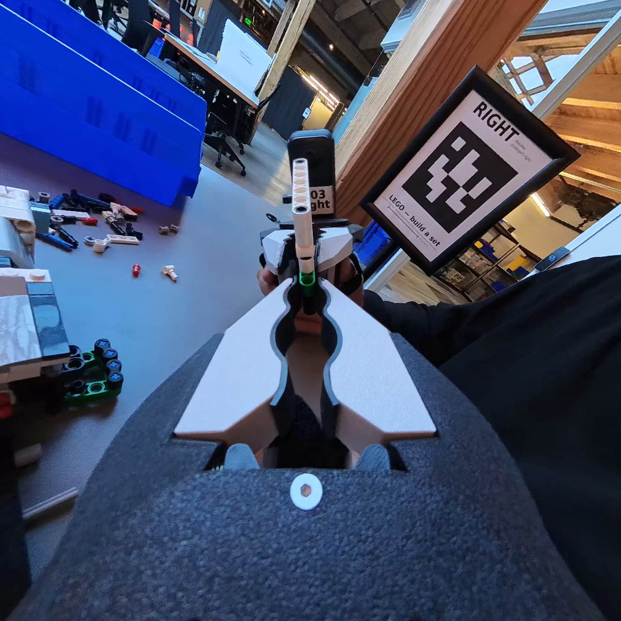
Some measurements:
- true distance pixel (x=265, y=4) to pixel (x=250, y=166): 382cm
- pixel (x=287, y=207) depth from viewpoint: 305cm
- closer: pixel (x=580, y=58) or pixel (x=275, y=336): Pixel (x=275, y=336)
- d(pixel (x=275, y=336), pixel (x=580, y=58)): 273cm
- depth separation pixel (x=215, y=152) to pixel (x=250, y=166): 51cm
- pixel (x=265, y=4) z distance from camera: 484cm
